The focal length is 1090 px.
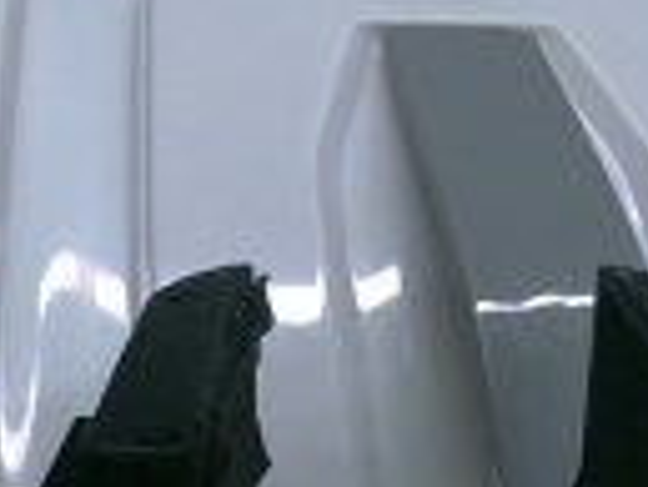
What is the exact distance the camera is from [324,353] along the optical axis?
13.1 cm

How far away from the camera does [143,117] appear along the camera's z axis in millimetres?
157

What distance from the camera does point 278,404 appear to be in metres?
0.13

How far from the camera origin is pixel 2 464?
0.12 m

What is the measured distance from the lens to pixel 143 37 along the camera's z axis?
16.7 cm

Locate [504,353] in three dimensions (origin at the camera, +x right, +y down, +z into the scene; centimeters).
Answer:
(1.9, 1.2, 11.3)

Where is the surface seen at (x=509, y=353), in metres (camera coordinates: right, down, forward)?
(0.019, 0.012, 0.113)

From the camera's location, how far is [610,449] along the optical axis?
0.10 metres

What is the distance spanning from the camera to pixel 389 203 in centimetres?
14.6

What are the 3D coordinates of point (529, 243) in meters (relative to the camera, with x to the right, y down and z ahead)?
(0.024, 0.000, 0.128)

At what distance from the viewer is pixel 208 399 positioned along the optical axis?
8.3 centimetres

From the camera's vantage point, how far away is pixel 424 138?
0.14 metres
